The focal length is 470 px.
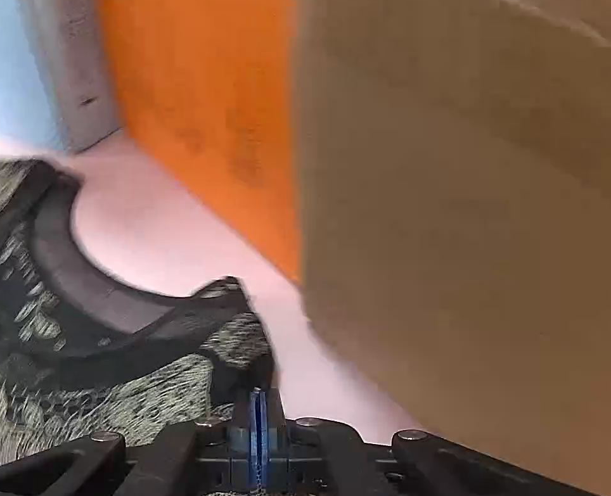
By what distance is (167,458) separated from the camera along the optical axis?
72 millimetres

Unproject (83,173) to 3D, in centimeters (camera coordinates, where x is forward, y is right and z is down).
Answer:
(24.3, -12.6, -4.4)

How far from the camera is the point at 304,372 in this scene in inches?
6.04

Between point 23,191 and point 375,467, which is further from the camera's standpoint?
point 23,191

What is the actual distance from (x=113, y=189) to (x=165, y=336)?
0.343ft

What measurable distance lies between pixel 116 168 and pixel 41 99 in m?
0.076

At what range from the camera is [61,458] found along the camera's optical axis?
0.226ft

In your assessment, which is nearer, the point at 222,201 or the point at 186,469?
the point at 186,469

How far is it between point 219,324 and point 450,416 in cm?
8.8

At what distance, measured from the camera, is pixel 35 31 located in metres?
0.221

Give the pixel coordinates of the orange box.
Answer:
(197, 55)

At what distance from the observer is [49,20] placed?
221 mm

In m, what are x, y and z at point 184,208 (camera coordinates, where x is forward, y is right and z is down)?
(0.218, -0.058, -0.019)

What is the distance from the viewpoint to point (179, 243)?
0.658 ft

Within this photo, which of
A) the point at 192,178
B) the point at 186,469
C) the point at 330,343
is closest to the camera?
the point at 186,469

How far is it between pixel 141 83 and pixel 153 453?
0.666ft

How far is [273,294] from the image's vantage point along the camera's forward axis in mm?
179

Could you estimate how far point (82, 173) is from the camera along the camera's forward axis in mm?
243

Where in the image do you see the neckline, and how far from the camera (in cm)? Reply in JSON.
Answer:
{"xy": [99, 277], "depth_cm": 18.6}
